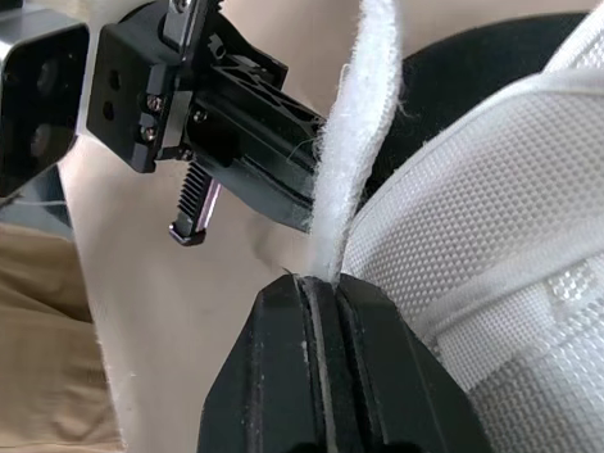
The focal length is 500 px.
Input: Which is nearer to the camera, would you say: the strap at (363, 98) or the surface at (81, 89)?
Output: The nearer one is the strap at (363, 98).
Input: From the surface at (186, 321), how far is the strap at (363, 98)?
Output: It comes to 19.0 cm.
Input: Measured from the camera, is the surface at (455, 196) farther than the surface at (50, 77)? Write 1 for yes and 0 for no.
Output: 0
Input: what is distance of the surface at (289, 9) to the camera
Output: I'd estimate 24.6 cm.
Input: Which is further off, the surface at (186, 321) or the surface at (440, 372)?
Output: The more distant is the surface at (186, 321).
